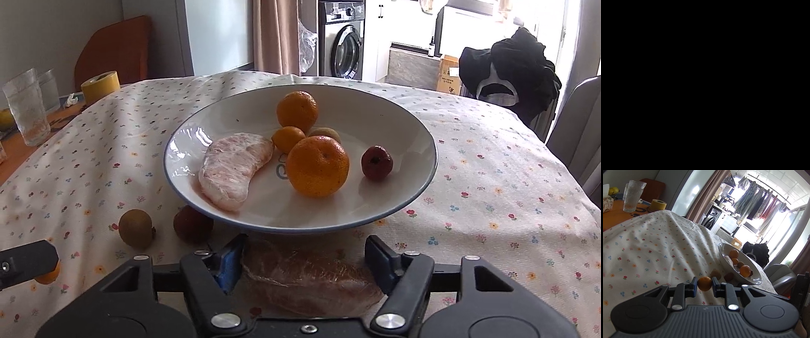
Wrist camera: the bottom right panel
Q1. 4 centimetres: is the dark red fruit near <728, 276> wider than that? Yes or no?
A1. no

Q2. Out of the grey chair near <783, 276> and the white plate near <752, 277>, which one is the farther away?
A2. the grey chair

